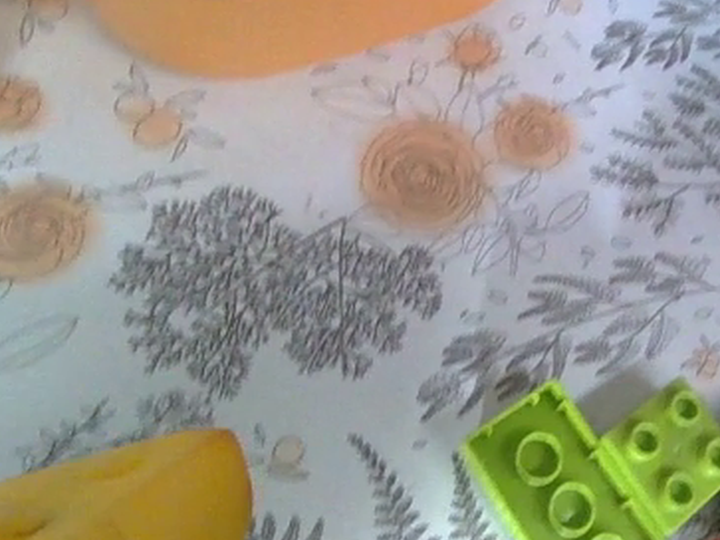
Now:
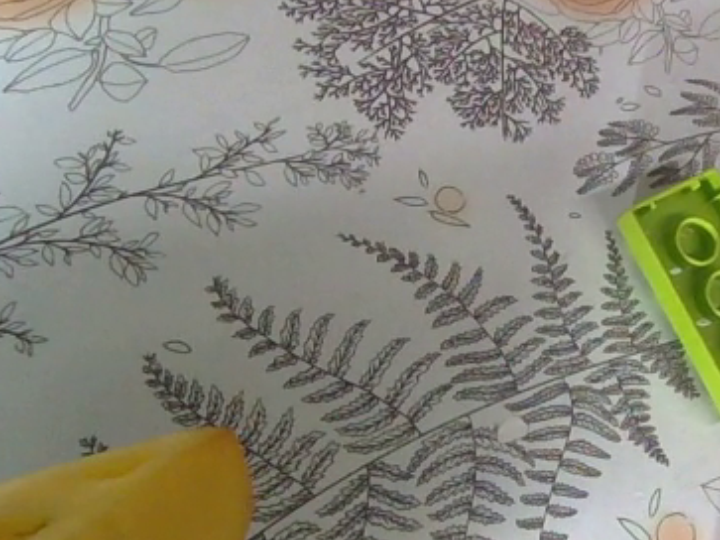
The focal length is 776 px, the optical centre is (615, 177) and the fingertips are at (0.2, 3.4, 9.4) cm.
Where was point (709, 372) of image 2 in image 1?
out of view
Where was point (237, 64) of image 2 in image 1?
[64, 350]
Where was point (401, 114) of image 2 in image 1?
[236, 371]
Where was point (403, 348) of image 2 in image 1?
out of view
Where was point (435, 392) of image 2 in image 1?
out of view
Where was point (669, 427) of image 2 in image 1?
out of view
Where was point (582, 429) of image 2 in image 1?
out of view
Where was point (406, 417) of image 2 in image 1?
out of view
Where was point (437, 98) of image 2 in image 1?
[273, 347]
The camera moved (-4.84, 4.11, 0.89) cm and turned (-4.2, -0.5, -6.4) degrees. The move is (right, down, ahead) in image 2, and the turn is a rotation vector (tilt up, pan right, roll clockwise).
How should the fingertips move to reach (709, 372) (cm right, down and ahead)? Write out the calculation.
Match in image 1: out of view, so can't triangulate
Depth: about 19.5 cm
Right of the camera = (x - centre x) * depth / focal length = (709 - 615) * 19.5 / 776 = 2.4 cm
Down from the camera = (y - centre y) * depth / focal length = (372 - 177) * 19.5 / 776 = 4.9 cm
From the fingertips = (right, down, depth) - fingertips = (2.4, 4.9, 19.5) - (0.2, 3.4, 9.4) = (2.2, 1.5, 10.1) cm
Between the fingers? no
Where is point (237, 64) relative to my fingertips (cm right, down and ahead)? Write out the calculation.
Match in image 1: (64, 350)
Lens distortion: small
Without the rotation = (64, 350) rotated by (4.2, 0.5, 6.4) degrees = (67, 230)
Shift in x = 67 - 237 = -170 px
Pixels from centre = 67 - 615 = -548 px
Depth = (focal length * move right - pixels from centre * move ahead) / shift = (776 * (-4.84) - (-548) * 0.89) / (-170) = (-3755.84 - (-487.72)) / (-170) = -3268.12 / (-170) = 19.2 cm
Right of the camera = (x - centre x) * depth / focal length = (237 - 615) * 19.2 / 776 = -9.4 cm
Down from the camera = (y - centre y) * depth / focal length = (64 - 177) * 19.2 / 776 = -2.8 cm
From the fingertips = (right, down, depth) - fingertips = (-9.4, -2.8, 19.2) - (0.2, 3.4, 9.4) = (-9.6, -6.2, 9.8) cm
Between the fingers? no
